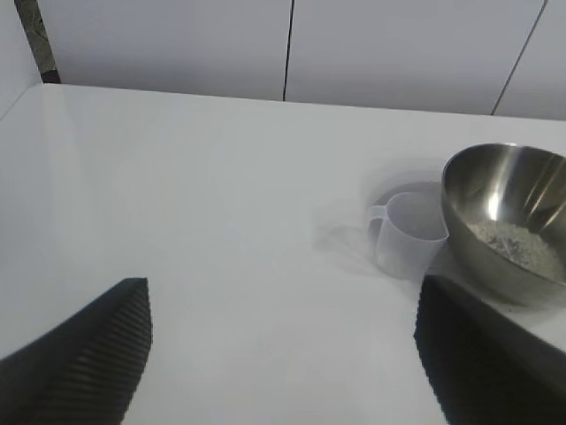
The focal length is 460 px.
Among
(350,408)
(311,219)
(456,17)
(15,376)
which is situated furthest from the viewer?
(456,17)

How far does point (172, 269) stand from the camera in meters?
0.476

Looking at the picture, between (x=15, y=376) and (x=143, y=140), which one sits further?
(x=143, y=140)

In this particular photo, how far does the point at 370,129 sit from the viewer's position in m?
0.674

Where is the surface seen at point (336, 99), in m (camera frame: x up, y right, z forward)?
(0.183, 0.087, 0.830)

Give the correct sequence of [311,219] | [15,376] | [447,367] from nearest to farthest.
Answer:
1. [15,376]
2. [447,367]
3. [311,219]

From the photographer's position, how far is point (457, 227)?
0.432 metres

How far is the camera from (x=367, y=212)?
0.558 m

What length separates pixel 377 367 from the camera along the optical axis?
1.373 ft

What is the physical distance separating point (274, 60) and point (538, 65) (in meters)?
0.442

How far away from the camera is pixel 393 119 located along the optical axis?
696 millimetres

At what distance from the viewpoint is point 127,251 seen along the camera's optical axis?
0.487 meters

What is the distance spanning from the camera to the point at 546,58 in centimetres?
76.4

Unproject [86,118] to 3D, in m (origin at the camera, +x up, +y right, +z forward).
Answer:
(0.114, -0.280, 0.637)

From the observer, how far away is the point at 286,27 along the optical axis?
2.386 ft

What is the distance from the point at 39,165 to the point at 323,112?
39.1 cm

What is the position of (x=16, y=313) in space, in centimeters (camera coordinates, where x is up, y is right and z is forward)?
(-10.5, -25.2, 42.6)

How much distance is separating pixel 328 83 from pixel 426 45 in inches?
6.74

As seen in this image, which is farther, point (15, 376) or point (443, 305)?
point (443, 305)

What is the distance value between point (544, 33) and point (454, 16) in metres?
0.152

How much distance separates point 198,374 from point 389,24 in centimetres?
58.9

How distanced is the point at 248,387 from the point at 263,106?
424 mm
